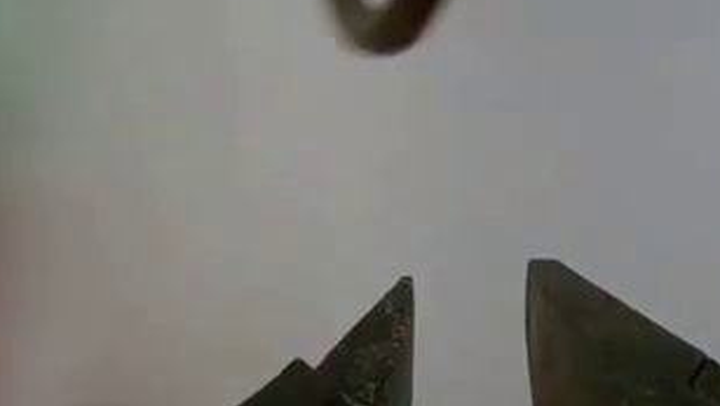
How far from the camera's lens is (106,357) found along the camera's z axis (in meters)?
0.226

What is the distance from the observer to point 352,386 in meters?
0.069

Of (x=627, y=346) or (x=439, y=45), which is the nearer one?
(x=627, y=346)

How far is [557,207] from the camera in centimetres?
21.1

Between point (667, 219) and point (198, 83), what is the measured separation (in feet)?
0.465

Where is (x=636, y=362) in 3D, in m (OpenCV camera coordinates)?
(0.027, 0.015, 0.074)

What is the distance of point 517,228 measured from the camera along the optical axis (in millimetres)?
212

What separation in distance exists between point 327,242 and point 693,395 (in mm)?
157

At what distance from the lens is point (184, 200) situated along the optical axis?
227 mm

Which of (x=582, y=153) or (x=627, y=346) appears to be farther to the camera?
(x=582, y=153)

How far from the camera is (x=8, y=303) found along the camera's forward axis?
232 mm

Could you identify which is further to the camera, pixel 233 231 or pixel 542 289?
pixel 233 231

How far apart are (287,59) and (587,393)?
0.169 meters

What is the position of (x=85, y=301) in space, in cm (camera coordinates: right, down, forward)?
(-8.1, 2.9, 22.9)

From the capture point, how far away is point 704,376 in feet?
0.232

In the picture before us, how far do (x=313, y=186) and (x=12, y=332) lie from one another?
0.100 meters

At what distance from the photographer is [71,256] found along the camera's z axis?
23.1 cm

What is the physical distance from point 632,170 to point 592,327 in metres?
0.138

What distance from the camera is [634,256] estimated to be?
0.206 meters

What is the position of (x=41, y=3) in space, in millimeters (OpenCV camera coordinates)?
(-102, -64, 243)
